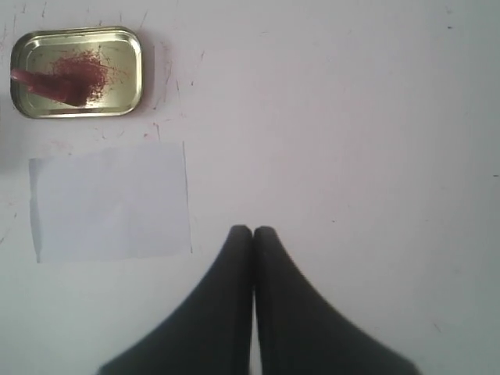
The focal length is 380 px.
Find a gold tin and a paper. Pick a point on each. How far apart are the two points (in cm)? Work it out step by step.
Gold tin: at (37, 51), depth ≈ 39.1 cm
Paper: at (110, 205), depth ≈ 37.3 cm
Difference in the image plane ≈ 17.3 cm
Depth difference = 39.1 − 37.3 = 1.8 cm
Straight-line distance = √(difference in the image plane² + depth difference²) = √(17.3² + 1.8²) = 17.4 cm
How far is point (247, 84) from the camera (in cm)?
36.6
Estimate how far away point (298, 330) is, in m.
0.068
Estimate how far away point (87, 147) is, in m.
0.381
